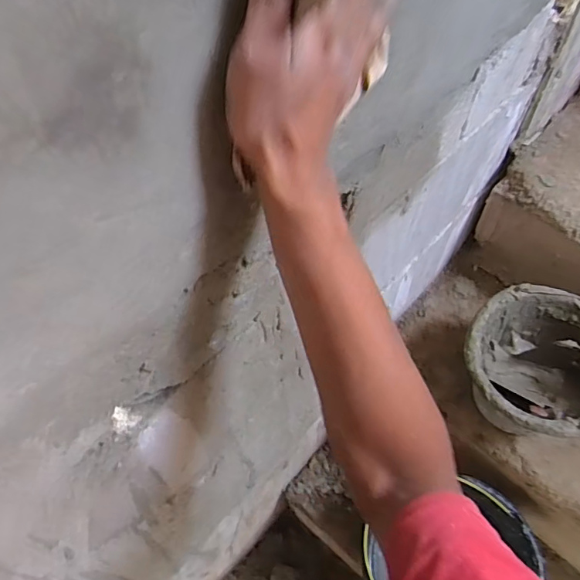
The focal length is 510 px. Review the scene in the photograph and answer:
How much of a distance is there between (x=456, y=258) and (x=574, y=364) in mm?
325

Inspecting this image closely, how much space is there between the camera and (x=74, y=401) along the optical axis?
1.218 ft

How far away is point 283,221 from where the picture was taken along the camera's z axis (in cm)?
32.8

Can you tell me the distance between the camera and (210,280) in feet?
1.390

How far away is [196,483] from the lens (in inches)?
25.51

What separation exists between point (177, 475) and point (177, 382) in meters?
0.171

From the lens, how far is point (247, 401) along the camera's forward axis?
636mm

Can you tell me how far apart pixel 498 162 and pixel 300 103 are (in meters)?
0.730

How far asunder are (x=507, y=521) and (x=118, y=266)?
0.819 metres

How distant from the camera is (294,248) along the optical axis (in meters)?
0.333

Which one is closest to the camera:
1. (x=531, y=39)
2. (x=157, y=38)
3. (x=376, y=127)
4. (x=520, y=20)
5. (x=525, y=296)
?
(x=157, y=38)

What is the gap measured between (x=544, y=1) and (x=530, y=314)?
460 millimetres

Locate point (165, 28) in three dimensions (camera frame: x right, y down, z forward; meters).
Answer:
(-0.060, -0.126, 0.268)

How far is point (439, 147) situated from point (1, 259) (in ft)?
1.776

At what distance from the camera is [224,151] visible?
0.341 meters

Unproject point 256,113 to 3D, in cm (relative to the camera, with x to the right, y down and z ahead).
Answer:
(-1.8, -9.7, 29.8)

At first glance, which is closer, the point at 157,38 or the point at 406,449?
the point at 157,38

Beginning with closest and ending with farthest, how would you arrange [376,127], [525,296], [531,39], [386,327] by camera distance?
[386,327] → [376,127] → [531,39] → [525,296]

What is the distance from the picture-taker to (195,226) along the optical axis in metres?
0.362

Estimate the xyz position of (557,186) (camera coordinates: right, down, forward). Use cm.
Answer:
(45.0, -17.1, 85.7)

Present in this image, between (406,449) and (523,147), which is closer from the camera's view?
(406,449)

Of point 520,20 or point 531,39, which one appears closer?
point 520,20

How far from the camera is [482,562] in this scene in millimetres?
280
